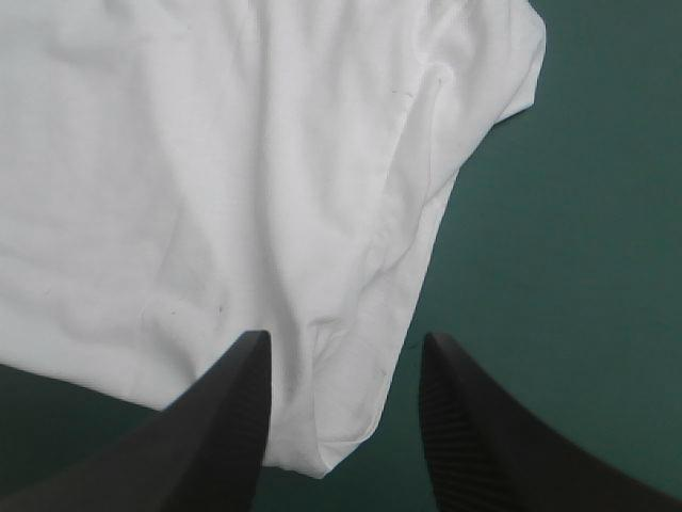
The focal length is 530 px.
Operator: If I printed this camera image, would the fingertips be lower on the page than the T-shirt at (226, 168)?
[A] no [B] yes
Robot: [B]
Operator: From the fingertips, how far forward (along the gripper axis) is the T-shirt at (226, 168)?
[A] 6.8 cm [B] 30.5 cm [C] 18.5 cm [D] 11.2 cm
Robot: [C]
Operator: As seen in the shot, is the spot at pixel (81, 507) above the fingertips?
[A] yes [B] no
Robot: [B]
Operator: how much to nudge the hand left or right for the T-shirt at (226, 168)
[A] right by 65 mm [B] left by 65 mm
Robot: [B]
